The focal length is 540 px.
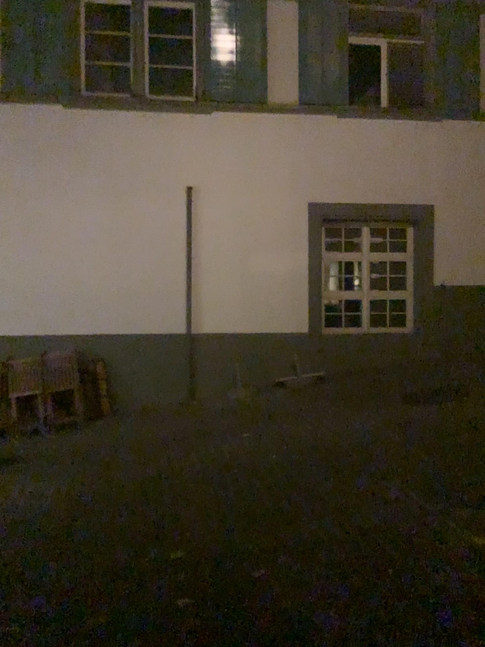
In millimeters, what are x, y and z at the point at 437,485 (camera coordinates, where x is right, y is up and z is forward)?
(1373, -1185, 3801)

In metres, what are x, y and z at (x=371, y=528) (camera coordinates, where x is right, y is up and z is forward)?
(0.79, -1.29, 3.30)

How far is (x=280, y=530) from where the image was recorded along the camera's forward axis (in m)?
3.41

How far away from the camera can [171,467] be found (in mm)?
4758

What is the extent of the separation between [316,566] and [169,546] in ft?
3.13

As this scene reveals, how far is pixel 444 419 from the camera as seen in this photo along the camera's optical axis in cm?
499

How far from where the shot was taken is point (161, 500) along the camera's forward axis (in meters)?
4.10

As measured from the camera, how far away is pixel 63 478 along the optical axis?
4.78 metres

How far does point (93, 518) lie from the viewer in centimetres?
392

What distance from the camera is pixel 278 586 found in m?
2.81

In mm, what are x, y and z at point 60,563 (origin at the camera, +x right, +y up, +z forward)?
(-1091, -1491, 3266)

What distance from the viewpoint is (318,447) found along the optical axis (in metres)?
4.76

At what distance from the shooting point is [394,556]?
2.94 m

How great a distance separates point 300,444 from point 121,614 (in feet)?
8.12
